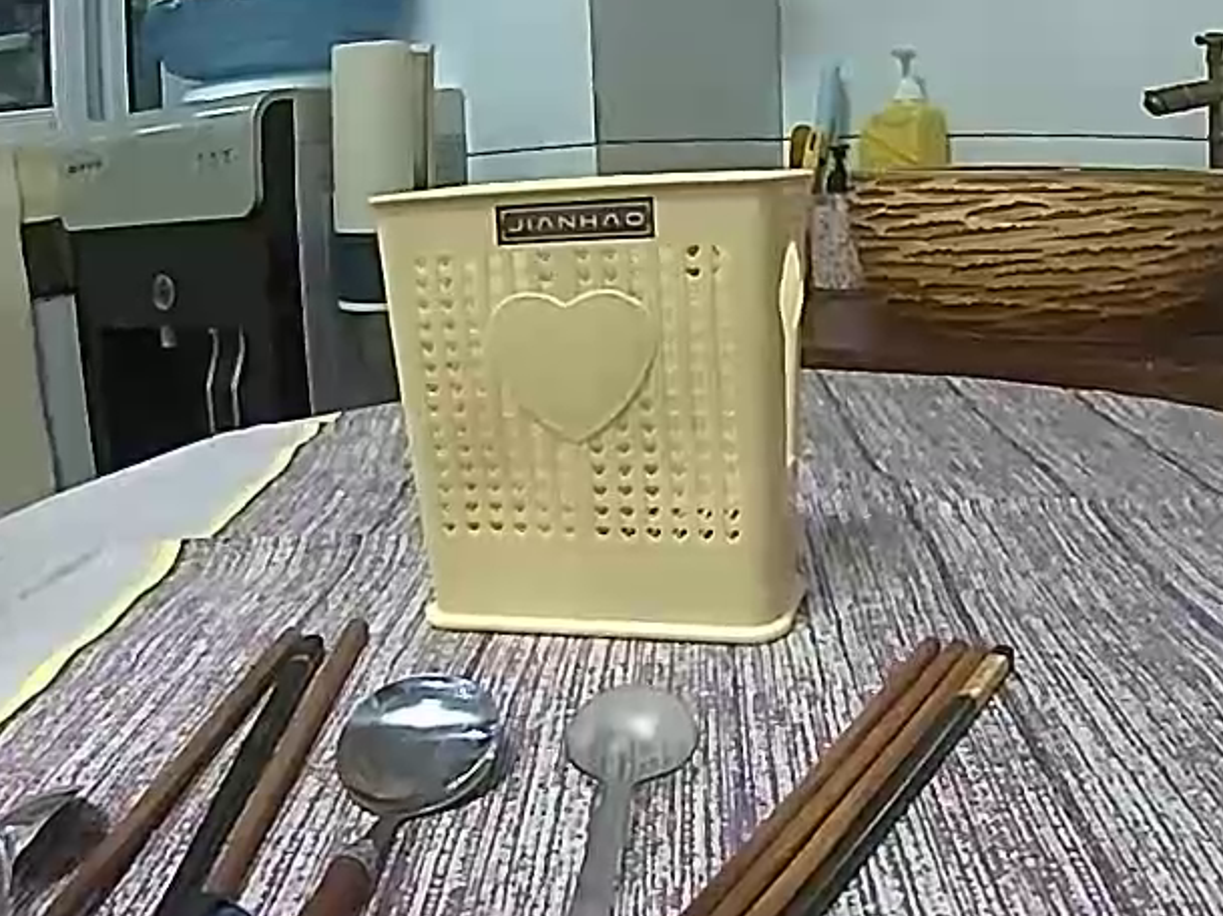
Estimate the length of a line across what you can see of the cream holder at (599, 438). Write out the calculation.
True size ≈ 13.5 cm
Edge pixels: (402, 406), (794, 406)
Size in pixels = 794 − 402 = 392 px
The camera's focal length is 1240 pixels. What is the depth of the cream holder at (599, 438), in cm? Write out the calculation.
Distance from the camera = focal length × true size / size in pixels = 1240 × 13.5 / 392 = 42.7 cm
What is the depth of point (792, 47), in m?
1.417
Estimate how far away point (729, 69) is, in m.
1.325
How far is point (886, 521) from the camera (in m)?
0.531
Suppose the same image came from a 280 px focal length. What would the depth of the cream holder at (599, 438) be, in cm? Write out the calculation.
Distance from the camera = focal length × true size / size in pixels = 280 × 13.5 / 392 = 9.6 cm
